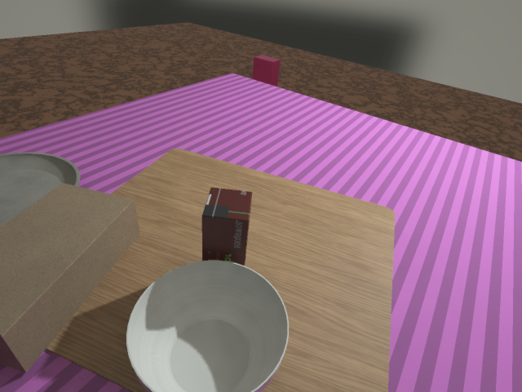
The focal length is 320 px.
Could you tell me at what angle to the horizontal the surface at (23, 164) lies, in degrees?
25 degrees

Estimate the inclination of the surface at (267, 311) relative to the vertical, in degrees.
23 degrees

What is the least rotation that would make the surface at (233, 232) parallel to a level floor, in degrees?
90 degrees

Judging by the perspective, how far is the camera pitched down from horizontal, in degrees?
36 degrees

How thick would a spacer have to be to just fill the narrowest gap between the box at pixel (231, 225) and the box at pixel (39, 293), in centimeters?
9.4cm

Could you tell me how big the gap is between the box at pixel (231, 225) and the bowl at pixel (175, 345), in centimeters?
0.7cm

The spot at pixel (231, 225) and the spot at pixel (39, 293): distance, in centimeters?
15.7cm

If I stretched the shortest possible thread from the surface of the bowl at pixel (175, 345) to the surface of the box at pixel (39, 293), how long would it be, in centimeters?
7.4cm

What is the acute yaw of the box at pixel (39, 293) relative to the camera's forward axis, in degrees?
9 degrees

